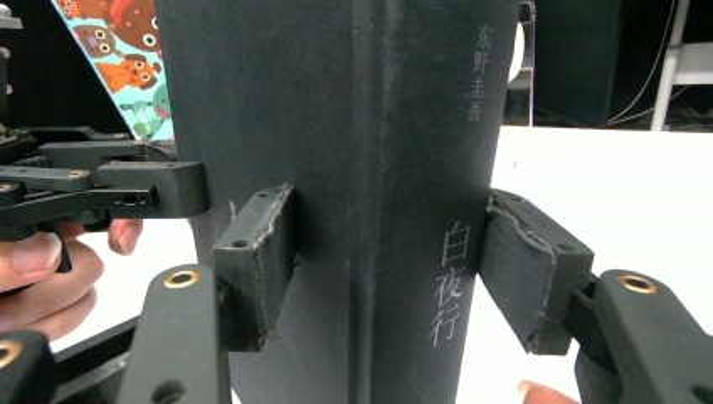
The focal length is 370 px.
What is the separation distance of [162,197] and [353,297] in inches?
4.29

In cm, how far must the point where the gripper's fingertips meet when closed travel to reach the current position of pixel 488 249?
3.1

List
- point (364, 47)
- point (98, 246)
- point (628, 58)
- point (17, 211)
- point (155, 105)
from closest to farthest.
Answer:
point (364, 47)
point (17, 211)
point (155, 105)
point (98, 246)
point (628, 58)

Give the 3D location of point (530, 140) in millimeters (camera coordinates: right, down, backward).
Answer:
(189, -66, -393)

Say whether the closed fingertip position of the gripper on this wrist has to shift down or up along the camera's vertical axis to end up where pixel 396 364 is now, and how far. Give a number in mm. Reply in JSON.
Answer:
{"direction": "down", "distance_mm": 34}

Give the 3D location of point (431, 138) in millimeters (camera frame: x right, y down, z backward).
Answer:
(16, -13, -75)

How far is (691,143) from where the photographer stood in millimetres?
320

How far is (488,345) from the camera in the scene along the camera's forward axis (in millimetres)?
203

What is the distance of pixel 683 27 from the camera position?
51.10 inches

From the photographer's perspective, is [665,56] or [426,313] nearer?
[426,313]

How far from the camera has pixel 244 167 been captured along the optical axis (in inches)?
5.04

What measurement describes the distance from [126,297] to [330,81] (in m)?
0.333

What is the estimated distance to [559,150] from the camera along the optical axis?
0.364 metres

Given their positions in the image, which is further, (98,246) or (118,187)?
(98,246)

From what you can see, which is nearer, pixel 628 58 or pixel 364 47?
pixel 364 47

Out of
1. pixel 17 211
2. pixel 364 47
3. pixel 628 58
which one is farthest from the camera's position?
pixel 628 58

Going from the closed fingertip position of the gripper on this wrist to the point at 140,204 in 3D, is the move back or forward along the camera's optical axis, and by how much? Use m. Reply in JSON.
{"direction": "forward", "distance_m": 0.040}

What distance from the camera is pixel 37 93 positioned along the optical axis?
0.950 meters

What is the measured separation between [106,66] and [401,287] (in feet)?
1.025

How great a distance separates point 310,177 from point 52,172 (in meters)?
0.128

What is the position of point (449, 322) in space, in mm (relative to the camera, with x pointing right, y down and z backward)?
(24, 31, -94)

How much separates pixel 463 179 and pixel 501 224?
1.8 centimetres

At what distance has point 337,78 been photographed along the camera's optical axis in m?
0.078

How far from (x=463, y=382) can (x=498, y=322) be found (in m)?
0.045

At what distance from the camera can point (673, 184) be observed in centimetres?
28.0

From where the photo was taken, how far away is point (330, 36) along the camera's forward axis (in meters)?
0.077

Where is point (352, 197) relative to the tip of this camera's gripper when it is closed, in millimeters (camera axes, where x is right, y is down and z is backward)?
(-10, -7, 32)
